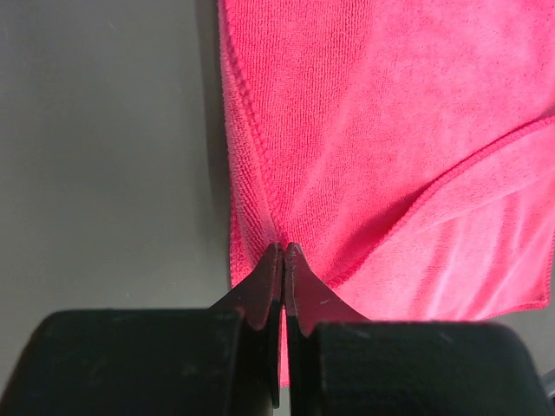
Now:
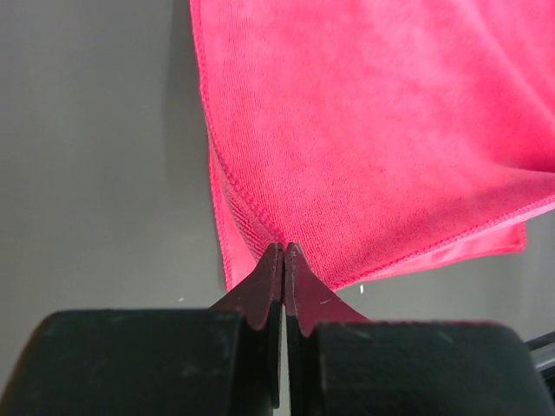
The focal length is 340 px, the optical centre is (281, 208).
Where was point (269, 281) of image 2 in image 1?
on the gripper
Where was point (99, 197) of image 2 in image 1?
hidden
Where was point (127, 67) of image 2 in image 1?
[128, 155]
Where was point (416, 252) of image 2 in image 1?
hidden
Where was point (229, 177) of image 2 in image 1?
hidden
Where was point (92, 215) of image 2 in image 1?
hidden
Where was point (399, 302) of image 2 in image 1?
hidden
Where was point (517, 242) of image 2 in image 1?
[541, 297]
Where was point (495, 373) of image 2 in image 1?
on the gripper
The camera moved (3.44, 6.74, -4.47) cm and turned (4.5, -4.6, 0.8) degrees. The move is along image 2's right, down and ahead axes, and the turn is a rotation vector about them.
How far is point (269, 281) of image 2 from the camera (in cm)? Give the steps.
Same point in image 1: it moves with the camera, so can't triangulate
Estimated depth ≈ 10.0 cm
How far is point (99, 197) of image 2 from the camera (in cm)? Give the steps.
Same point in image 1: hidden, so can't triangulate
Estimated depth ≈ 19.2 cm
